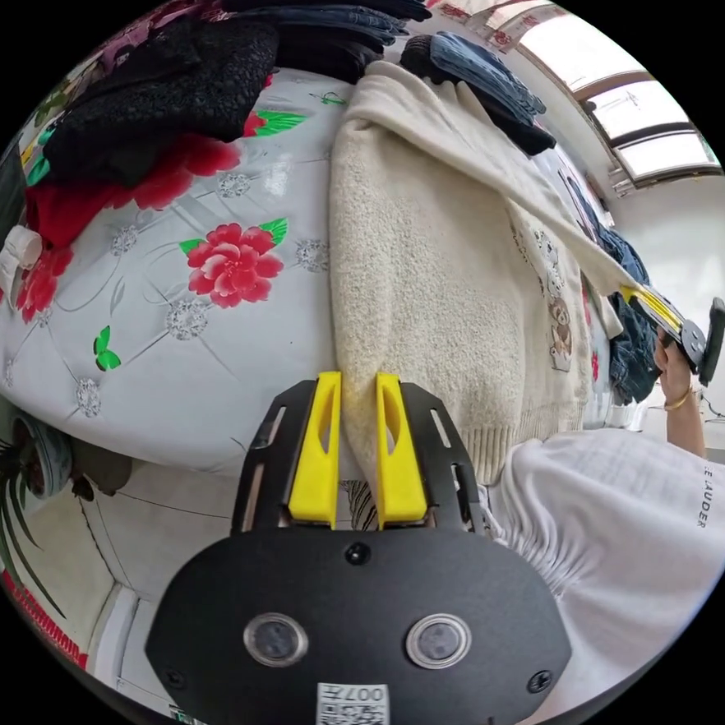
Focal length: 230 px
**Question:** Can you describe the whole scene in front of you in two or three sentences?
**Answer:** A cream sweater is laid out on a covered surface, with stacks of folded dark and denim clothes at the far side. A person in a white top stands at the right, holding a second black and yellow gripper at one of the sweater's sleeves. There is a potted plant at the left and bright windows at the upper right.

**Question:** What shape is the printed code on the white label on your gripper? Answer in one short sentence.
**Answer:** The printed code is square.

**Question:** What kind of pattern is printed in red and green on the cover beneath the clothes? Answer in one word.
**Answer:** Floral

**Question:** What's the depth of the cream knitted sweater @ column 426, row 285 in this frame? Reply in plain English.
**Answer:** About 20.0 centimeters.

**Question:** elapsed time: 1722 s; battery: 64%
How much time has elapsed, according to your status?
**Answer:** 1722 seconds

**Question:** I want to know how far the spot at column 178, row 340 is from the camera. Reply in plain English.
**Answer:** Around 13.5 centimeters.

